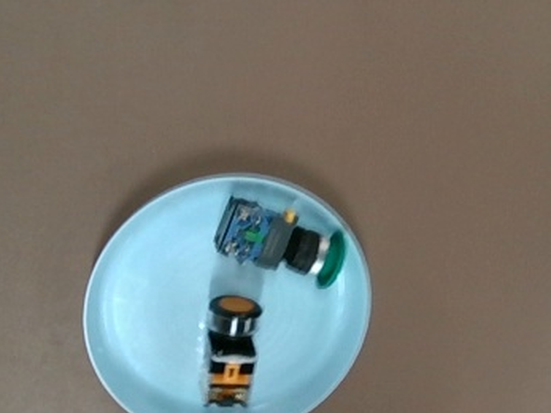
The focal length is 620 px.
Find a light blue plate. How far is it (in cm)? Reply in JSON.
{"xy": [159, 272], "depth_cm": 39.3}
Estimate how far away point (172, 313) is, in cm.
40.3
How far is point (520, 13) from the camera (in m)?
0.403
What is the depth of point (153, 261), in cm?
38.9
